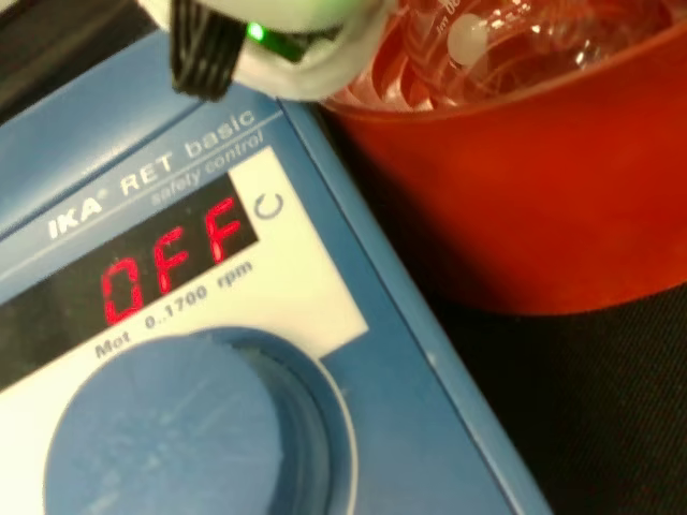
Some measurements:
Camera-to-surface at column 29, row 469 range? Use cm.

Roughly 9.6cm

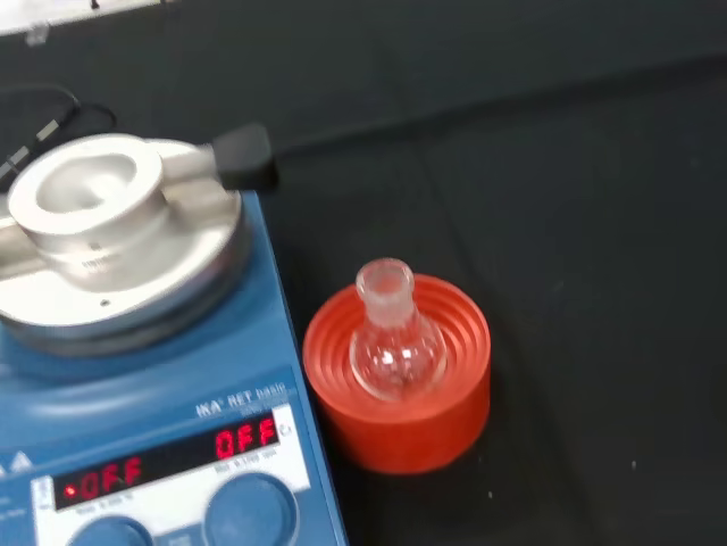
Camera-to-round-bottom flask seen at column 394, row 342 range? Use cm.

Roughly 33.4cm

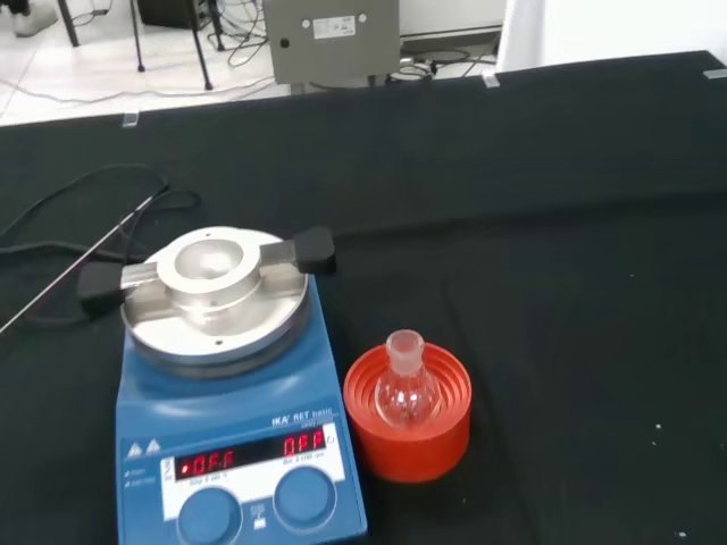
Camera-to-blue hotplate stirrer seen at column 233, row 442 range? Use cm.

Roughly 47.8cm

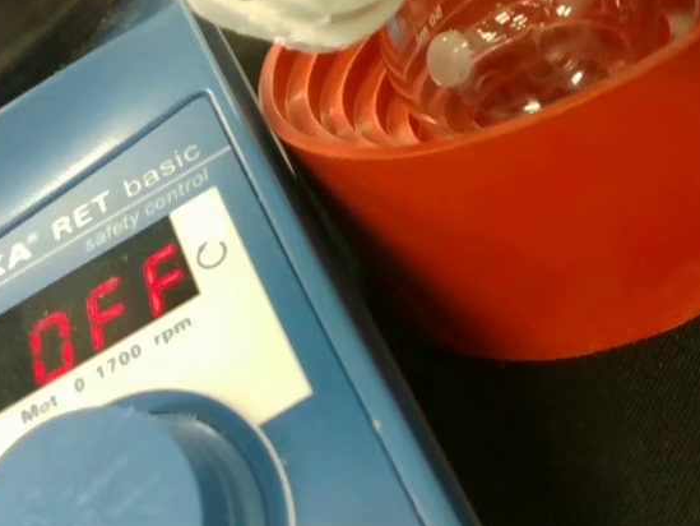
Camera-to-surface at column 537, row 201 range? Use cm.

Roughly 11.0cm

